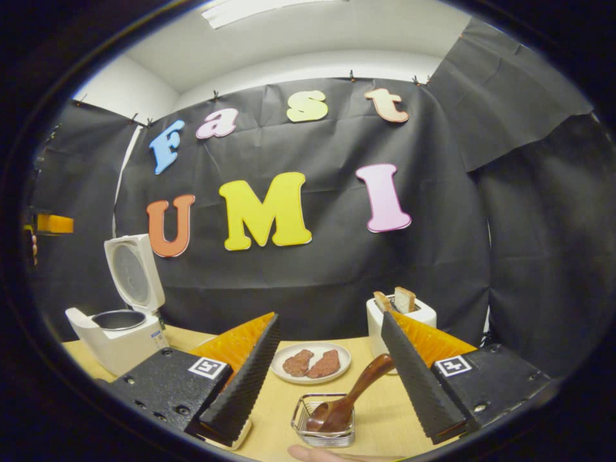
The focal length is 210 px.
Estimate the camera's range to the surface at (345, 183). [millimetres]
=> 779 mm
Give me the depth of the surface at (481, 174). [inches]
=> 24.3 in
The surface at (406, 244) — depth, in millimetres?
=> 717 mm
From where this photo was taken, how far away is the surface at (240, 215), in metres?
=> 0.790 m
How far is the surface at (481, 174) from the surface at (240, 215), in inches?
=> 41.6 in
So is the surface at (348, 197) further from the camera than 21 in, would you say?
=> Yes
